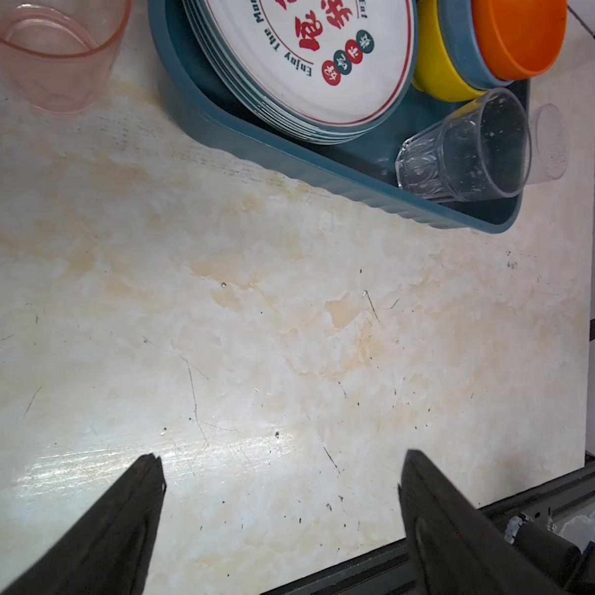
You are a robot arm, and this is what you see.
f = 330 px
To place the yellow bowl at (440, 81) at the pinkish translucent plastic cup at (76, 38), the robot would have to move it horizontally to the left in the image.
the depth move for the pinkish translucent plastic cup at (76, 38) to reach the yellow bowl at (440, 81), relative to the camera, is farther
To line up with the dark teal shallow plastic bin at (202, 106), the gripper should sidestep left.
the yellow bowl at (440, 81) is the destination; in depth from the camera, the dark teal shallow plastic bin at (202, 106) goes farther
